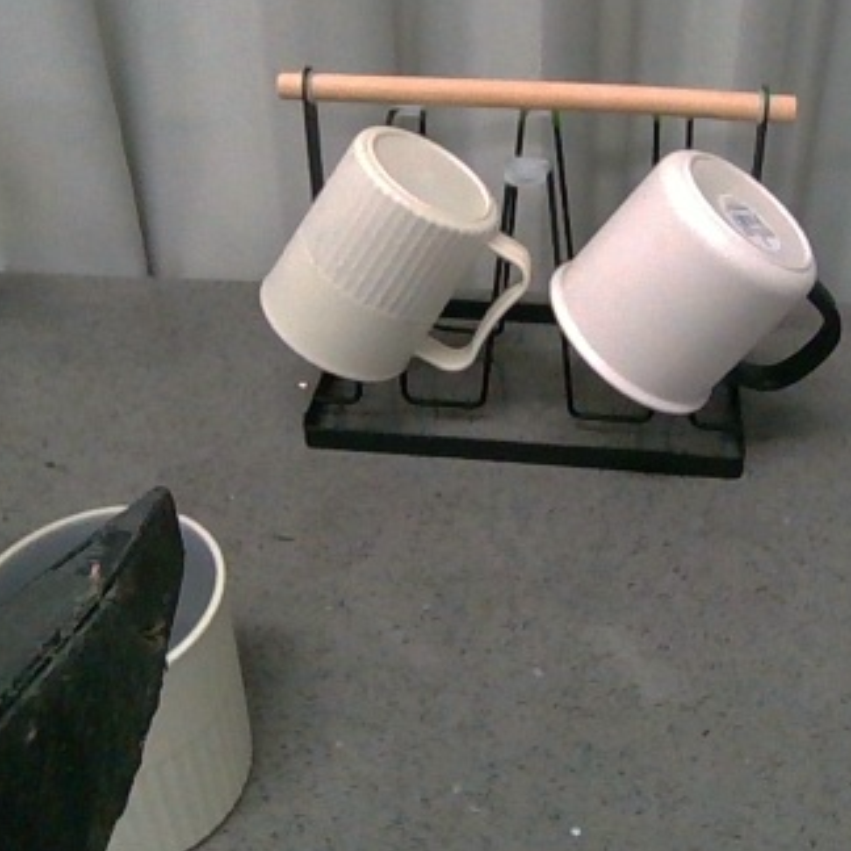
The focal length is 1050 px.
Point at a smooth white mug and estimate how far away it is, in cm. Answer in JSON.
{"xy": [403, 221], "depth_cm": 44.9}
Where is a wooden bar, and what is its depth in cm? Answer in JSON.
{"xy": [384, 90], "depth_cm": 51.4}
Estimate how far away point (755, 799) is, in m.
0.374
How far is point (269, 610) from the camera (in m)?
0.449
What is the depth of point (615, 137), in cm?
58.8
